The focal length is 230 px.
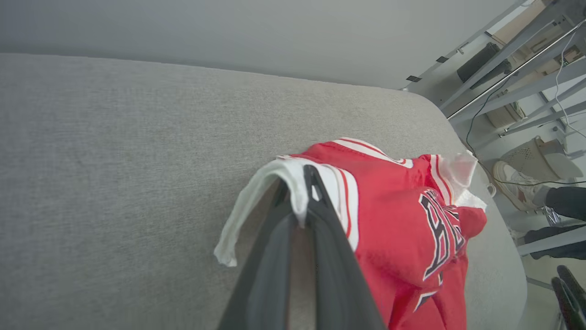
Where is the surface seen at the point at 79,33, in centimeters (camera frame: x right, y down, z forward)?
(-37.3, -21.9, 37.2)

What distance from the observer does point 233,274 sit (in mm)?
180

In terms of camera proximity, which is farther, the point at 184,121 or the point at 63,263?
the point at 184,121

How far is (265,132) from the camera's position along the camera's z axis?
263 mm

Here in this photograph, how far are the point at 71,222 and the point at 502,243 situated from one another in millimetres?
660

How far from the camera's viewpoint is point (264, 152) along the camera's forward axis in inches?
9.77

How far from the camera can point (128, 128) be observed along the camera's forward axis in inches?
7.69

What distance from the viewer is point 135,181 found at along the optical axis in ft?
0.58

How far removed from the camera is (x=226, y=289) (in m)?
0.17

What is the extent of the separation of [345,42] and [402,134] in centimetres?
26.9

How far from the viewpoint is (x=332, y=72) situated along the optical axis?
0.61 metres

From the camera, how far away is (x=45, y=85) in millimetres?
181

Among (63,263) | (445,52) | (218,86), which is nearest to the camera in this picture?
(63,263)

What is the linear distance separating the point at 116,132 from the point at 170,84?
80 mm

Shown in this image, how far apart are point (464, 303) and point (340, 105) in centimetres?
33.3

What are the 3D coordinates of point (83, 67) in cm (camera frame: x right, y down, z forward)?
(-20.1, -8.7, 20.6)

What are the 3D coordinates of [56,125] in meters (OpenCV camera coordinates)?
(-0.189, -0.026, 0.170)

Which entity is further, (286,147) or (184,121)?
(286,147)

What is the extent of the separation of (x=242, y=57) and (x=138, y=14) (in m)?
0.20

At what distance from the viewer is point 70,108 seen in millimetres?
181

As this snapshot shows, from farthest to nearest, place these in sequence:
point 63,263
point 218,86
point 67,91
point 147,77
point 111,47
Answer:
1. point 111,47
2. point 218,86
3. point 147,77
4. point 67,91
5. point 63,263

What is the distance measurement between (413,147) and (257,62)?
0.39 metres

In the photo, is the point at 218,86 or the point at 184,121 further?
the point at 218,86
